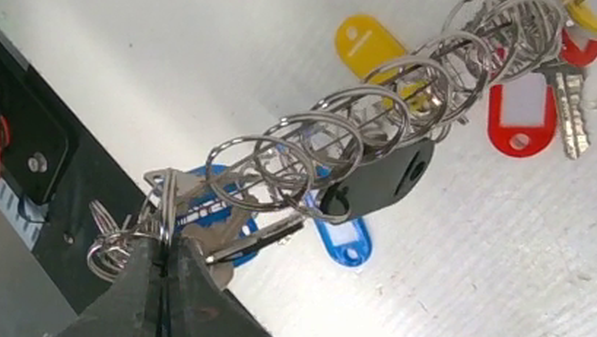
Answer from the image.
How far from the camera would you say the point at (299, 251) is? 31.9 centimetres
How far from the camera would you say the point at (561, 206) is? 25.6 centimetres
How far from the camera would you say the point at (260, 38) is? 30.3 centimetres
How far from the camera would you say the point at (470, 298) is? 28.1 centimetres
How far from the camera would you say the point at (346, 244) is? 30.2 centimetres
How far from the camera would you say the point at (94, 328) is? 8.5 centimetres
